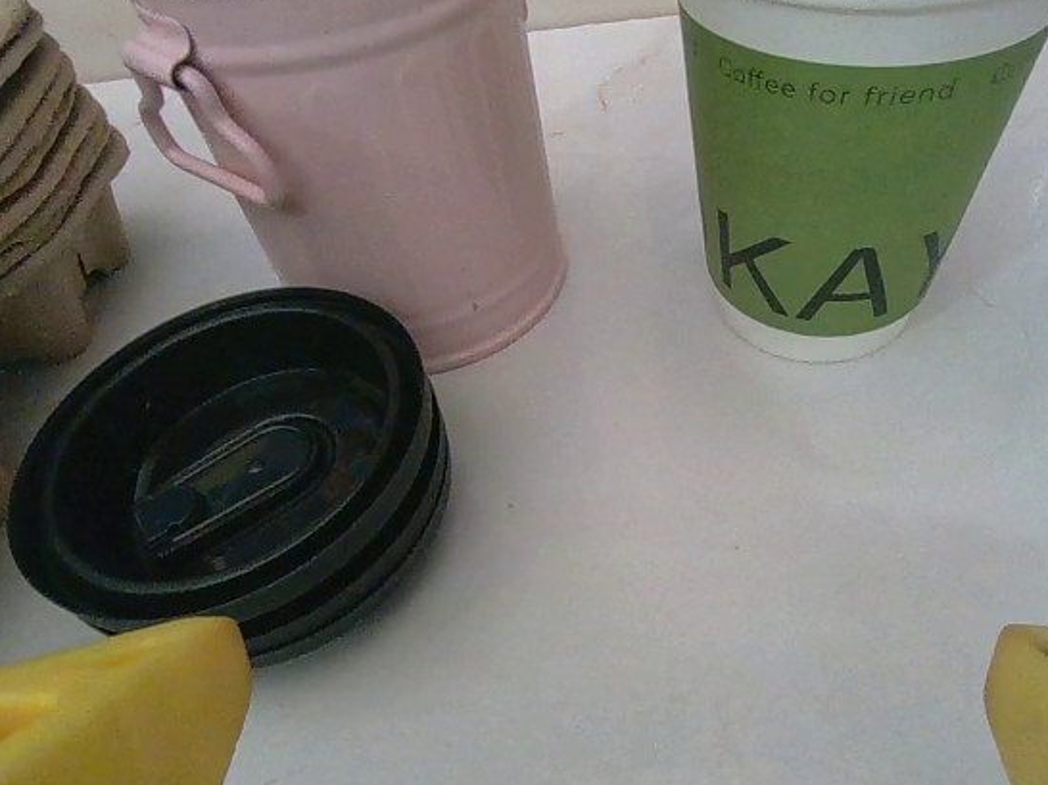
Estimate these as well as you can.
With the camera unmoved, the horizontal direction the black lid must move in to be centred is right.
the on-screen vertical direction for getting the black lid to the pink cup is up
